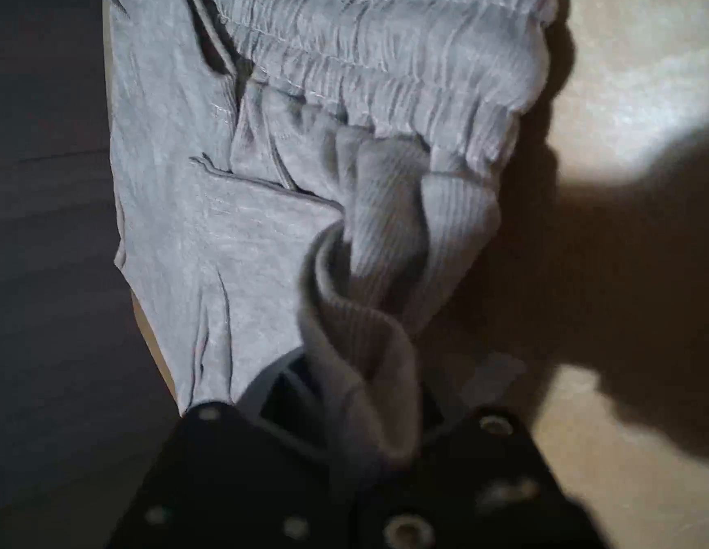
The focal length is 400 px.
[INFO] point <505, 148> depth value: 3.5 in
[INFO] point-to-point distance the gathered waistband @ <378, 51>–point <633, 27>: 2.5 in
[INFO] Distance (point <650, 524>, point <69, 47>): 42.5 in
